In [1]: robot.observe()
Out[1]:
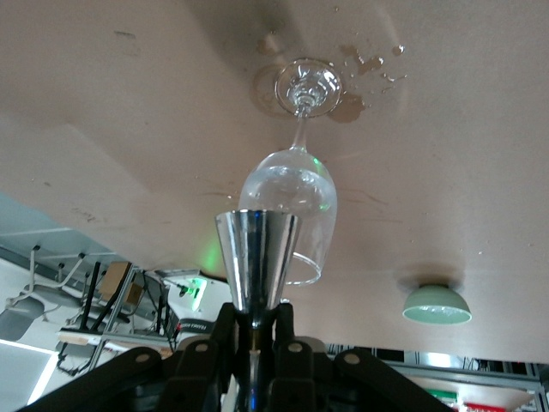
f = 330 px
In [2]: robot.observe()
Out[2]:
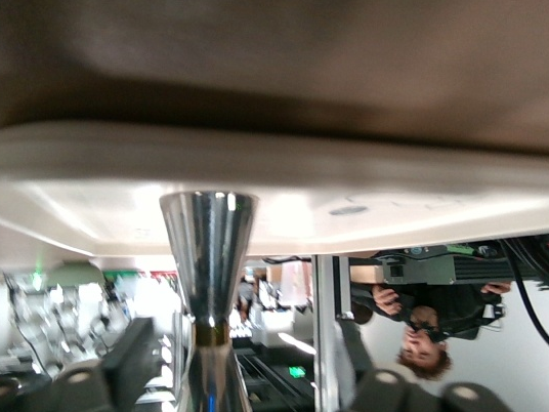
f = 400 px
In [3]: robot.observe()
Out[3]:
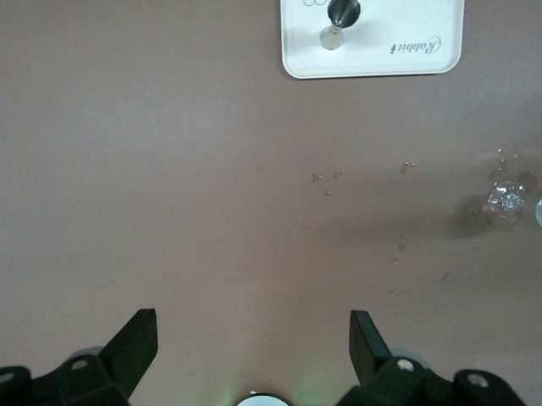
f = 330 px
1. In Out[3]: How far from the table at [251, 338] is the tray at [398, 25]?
65.4 cm
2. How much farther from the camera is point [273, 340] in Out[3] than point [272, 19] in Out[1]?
39.8 cm
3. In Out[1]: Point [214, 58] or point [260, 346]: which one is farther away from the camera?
point [214, 58]
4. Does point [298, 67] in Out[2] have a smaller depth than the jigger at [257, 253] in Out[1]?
yes
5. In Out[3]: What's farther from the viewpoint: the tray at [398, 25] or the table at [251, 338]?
the table
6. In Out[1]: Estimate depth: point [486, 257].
56.8 cm
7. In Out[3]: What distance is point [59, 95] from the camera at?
59.5 cm
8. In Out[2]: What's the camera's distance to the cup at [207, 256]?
13.4 cm
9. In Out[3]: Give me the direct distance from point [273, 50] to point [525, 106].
46.3 cm
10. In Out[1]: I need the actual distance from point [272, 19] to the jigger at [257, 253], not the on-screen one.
22.9 cm
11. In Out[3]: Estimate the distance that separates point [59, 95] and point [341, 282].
63.9 cm
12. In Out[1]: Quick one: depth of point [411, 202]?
47.1 cm
